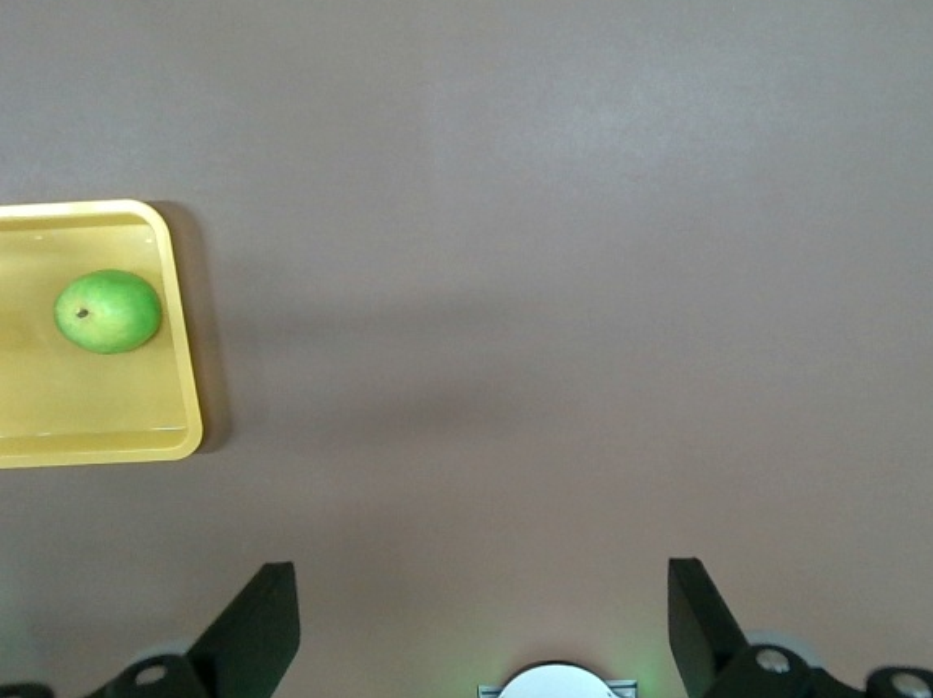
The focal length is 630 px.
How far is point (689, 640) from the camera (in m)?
0.130
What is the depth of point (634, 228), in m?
0.616
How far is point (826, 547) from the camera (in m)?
0.691
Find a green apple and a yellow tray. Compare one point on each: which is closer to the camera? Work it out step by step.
Green apple: pixel (106, 311), depth ≈ 57.7 cm
Yellow tray: pixel (77, 405), depth ≈ 66.6 cm
Comparison: 57.7 < 66.6
Closer: green apple
